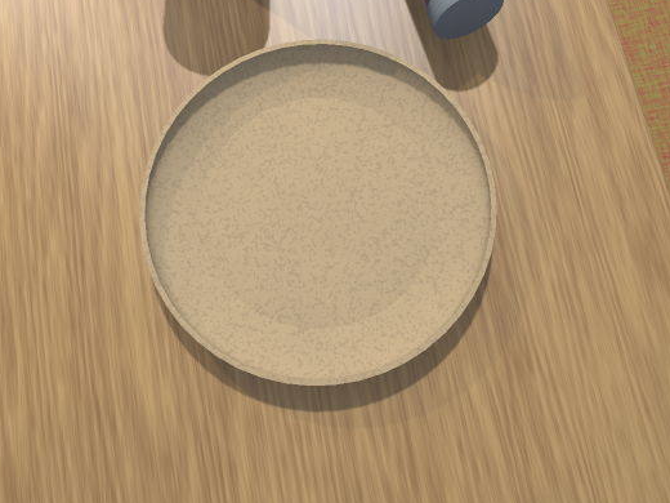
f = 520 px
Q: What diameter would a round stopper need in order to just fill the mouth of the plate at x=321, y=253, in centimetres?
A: 22.4 centimetres
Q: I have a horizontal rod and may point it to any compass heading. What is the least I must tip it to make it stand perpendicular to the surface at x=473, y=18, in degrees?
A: 0°
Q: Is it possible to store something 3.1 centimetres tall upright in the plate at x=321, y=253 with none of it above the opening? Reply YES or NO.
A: NO
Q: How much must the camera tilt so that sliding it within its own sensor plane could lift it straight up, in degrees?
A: 80°
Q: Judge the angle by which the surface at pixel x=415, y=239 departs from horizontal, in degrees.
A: 0°
